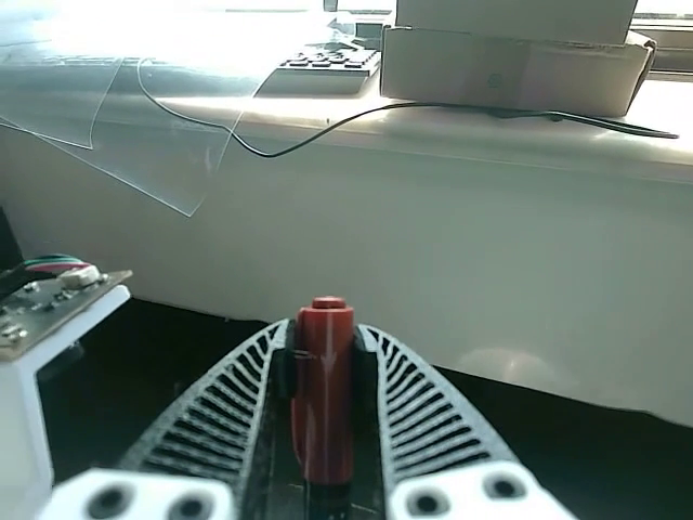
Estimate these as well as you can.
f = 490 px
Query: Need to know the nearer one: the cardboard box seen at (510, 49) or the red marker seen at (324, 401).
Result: The red marker
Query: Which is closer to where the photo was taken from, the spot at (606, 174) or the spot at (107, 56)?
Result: The spot at (606, 174)
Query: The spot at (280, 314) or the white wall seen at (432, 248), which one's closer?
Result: The white wall seen at (432, 248)
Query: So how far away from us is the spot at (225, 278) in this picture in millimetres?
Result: 535 mm
